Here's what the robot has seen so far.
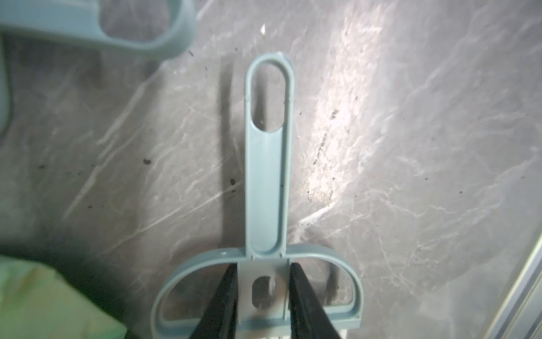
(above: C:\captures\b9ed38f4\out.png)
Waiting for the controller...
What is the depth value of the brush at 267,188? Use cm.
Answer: Roughly 8.1 cm.
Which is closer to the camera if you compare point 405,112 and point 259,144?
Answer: It's point 259,144.
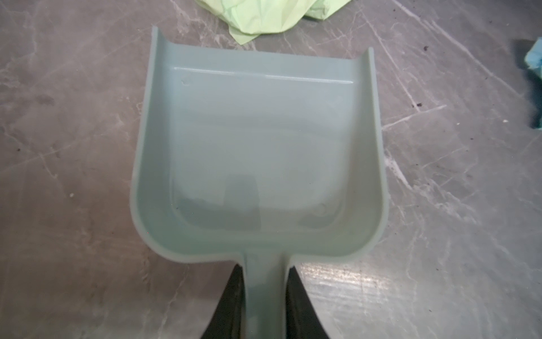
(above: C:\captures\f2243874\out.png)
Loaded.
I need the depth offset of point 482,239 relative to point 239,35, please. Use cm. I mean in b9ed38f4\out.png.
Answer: Point 482,239 sits 4.2 cm further back.
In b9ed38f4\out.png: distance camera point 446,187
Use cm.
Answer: Roughly 11.1 cm from the viewpoint.
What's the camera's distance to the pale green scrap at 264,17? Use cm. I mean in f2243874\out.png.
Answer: It's about 12.4 cm away.
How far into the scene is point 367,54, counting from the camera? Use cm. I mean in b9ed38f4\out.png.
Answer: About 8.9 cm from the camera.
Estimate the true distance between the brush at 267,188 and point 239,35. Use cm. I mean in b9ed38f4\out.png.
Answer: Close to 6.2 cm.
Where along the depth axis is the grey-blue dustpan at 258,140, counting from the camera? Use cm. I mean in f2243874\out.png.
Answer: It's about 11.5 cm away.
